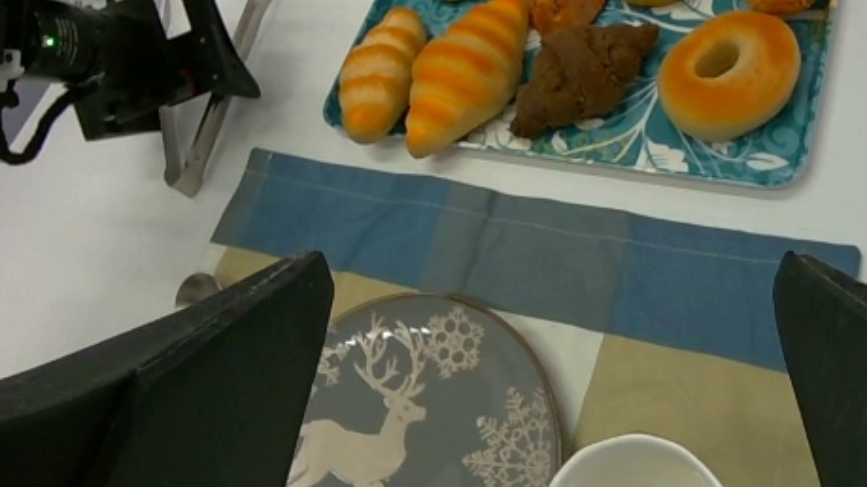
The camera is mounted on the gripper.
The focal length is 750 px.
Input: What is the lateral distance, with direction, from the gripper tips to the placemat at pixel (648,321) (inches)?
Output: Right 2.4 inches.
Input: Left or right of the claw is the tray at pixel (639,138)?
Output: Right.
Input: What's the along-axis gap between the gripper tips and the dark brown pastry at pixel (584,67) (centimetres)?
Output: 29.2 centimetres.
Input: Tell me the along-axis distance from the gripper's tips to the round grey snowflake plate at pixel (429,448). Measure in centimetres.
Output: 8.1 centimetres.
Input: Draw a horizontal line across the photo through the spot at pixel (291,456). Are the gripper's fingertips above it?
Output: Yes.
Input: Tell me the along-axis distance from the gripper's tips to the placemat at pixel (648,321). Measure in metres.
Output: 0.141 metres.
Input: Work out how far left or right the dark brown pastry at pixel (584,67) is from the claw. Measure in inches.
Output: Right 0.9 inches.
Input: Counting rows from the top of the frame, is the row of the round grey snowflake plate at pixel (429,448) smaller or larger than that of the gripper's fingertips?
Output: Larger.
